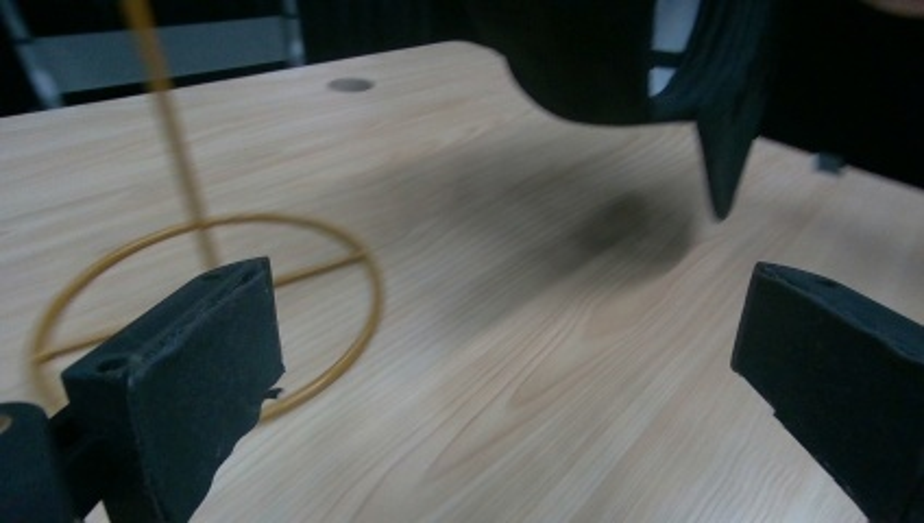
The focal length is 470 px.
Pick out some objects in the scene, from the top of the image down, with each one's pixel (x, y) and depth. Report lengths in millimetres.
- gold wire stand: [40, 351], 209 mm
- black plastic object: [840, 369], 84 mm
- black plastic object: [153, 412], 69 mm

